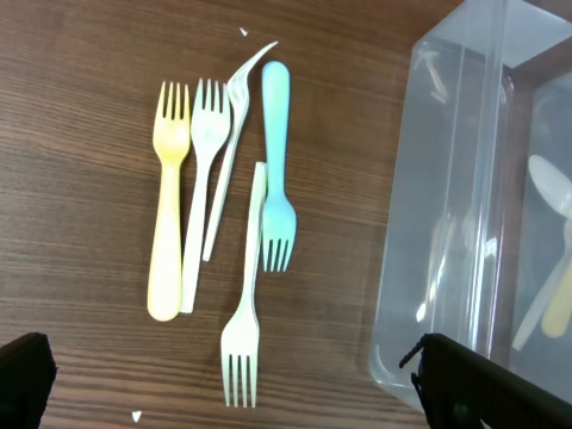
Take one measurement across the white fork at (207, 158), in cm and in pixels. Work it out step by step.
True span ≈ 15.8 cm
Opposite edges: (195, 298), (214, 81)
Span in pixels = √((214 − 195)² + (298 − 81)²) = 218 px
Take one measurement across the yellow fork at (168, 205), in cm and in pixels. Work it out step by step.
True span ≈ 16.1 cm
Opposite edges: (165, 321), (173, 89)
Span in pixels = √((173 − 165)² + (321 − 89)²) = 232 px
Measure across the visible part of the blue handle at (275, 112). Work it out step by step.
True span ≈ 10.1 cm
Opposite edges: (275, 61), (275, 192)
Span in pixels = 192 − 61 = 131 px
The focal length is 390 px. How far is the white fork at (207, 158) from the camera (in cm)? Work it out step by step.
Depth = focal length × true span / span in pixels = 390 × 15.8 / 218 = 28.3 cm
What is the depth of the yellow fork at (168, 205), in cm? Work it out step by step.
Depth = focal length × true span / span in pixels = 390 × 16.1 / 232 = 27.1 cm
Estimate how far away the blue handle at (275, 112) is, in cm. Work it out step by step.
Depth = focal length × true span / span in pixels = 390 × 10.1 / 131 = 30.1 cm
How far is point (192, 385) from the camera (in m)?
0.256
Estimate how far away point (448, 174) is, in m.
0.255
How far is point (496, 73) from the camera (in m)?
0.237
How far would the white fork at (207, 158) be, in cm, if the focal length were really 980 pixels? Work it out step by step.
Depth = focal length × true span / span in pixels = 980 × 15.8 / 218 = 71.0 cm
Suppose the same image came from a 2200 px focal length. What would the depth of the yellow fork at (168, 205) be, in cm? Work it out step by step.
Depth = focal length × true span / span in pixels = 2200 × 16.1 / 232 = 152.7 cm
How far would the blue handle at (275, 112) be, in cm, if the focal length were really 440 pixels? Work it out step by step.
Depth = focal length × true span / span in pixels = 440 × 10.1 / 131 = 33.9 cm
